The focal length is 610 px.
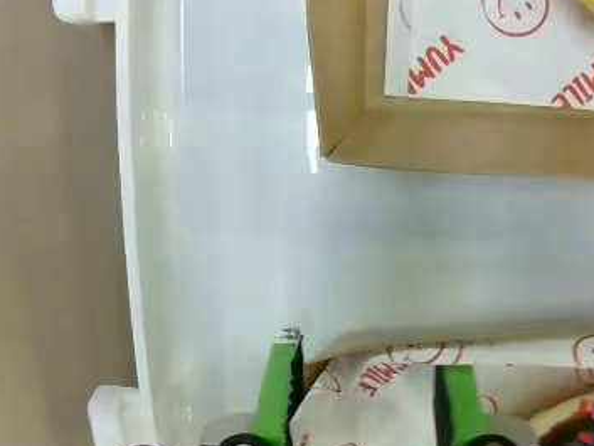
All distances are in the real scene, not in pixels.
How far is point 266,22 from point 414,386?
0.345 ft

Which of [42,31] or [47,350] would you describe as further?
[47,350]

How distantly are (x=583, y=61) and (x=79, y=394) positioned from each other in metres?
0.184

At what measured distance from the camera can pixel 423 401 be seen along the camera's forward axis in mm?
166

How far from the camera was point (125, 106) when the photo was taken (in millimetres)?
141

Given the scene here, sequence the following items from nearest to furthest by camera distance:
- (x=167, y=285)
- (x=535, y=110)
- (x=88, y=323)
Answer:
(x=535, y=110) < (x=167, y=285) < (x=88, y=323)

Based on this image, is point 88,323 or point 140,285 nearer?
point 140,285

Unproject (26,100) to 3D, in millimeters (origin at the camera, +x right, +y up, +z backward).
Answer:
(-81, 36, -167)

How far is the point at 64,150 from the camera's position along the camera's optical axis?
0.170 m

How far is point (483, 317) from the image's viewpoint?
0.164 metres

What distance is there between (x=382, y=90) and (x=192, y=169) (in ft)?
0.174

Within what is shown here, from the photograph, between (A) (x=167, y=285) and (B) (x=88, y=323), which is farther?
(B) (x=88, y=323)

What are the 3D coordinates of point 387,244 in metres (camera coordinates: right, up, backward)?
(0.024, -0.006, -0.161)

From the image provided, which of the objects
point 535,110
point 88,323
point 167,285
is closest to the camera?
point 535,110

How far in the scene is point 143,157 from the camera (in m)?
0.149

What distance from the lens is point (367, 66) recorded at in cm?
14.5

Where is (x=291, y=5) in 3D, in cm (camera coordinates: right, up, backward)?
(-0.2, 5.5, -14.8)

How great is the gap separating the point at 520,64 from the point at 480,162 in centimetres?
3.6

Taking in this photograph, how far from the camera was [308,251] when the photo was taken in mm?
163

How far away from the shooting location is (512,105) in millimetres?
146

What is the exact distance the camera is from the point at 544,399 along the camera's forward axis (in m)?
0.161

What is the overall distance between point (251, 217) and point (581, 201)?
0.292ft

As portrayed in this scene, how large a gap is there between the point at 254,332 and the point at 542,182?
8.9 centimetres
